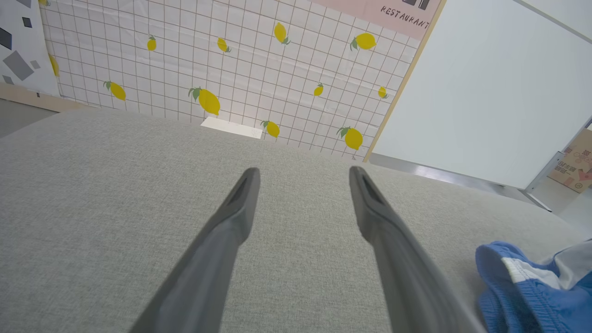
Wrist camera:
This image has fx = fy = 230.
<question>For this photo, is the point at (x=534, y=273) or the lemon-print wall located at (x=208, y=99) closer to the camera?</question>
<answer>Of the point at (x=534, y=273) and the lemon-print wall located at (x=208, y=99), the lower depth value goes to the point at (x=534, y=273).</answer>
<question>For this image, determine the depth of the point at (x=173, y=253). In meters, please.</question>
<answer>Relative to the camera, the point at (x=173, y=253) sits at a depth of 0.186 meters.</answer>
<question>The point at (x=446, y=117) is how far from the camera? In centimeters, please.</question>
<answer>The distance between the lens and the point at (x=446, y=117) is 107.4 centimeters.</answer>
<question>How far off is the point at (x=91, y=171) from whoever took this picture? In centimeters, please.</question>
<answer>In camera coordinates, the point at (x=91, y=171) has a depth of 23.9 centimeters.</answer>
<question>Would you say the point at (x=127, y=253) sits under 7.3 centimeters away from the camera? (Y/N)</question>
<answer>N</answer>
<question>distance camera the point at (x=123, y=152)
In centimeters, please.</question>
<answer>The distance from the camera to the point at (x=123, y=152) is 27.8 centimeters.</answer>
